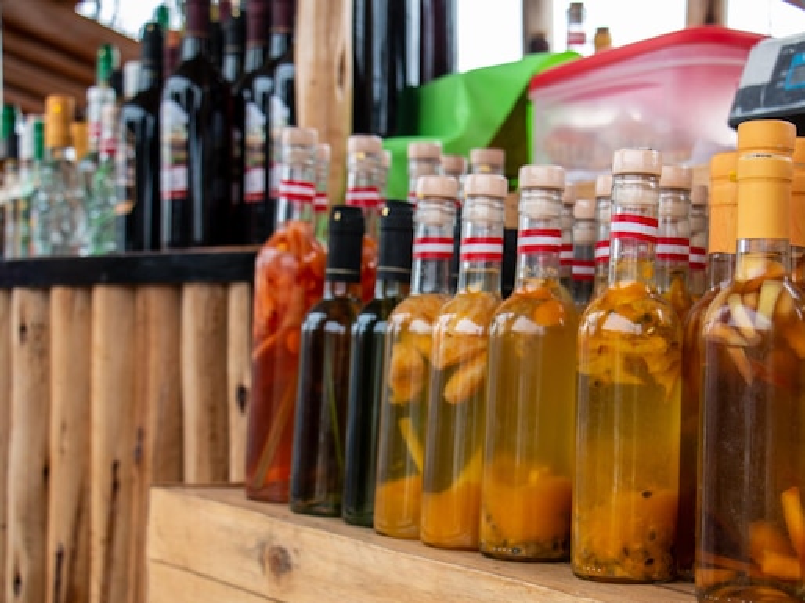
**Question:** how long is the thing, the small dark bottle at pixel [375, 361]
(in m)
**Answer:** About 0.269 m, I think.

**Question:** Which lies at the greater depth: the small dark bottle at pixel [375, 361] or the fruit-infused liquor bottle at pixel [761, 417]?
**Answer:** Looks like the small dark bottle.

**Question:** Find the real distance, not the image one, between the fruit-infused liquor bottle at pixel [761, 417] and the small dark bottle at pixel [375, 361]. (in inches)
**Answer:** Around 17.1 in.

